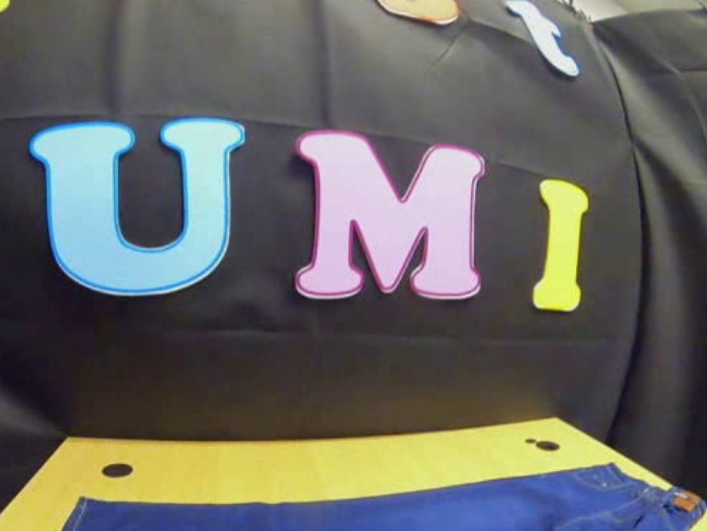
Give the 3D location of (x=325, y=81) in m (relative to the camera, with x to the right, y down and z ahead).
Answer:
(-0.020, -0.331, 0.680)

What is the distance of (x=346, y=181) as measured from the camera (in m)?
0.699

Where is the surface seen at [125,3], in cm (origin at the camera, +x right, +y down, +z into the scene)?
(-29.7, -50.4, 56.1)

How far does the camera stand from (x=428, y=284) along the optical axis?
0.767 m

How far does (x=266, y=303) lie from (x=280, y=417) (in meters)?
0.233

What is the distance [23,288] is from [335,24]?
713 mm

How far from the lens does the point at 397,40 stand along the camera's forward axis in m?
0.721

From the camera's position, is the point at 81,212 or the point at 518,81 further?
the point at 518,81

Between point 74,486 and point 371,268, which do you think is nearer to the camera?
point 74,486

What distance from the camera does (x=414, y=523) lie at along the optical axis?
51.9cm

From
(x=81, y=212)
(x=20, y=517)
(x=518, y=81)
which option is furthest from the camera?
(x=518, y=81)

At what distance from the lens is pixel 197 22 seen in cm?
60.5

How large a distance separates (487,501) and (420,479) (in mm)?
125

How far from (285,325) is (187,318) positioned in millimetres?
156

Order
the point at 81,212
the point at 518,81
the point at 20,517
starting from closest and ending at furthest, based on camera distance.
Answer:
1. the point at 20,517
2. the point at 81,212
3. the point at 518,81

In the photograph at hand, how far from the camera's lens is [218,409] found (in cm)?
69.9

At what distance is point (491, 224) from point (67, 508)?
84.0 cm

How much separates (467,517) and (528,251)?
52.8 cm

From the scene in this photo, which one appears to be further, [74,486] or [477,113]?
[477,113]

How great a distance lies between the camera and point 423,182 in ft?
2.429

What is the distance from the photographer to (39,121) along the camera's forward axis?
53.6 centimetres

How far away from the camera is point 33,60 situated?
52.0cm

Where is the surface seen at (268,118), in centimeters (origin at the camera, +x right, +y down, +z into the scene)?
(-11.1, -25.4, 65.6)
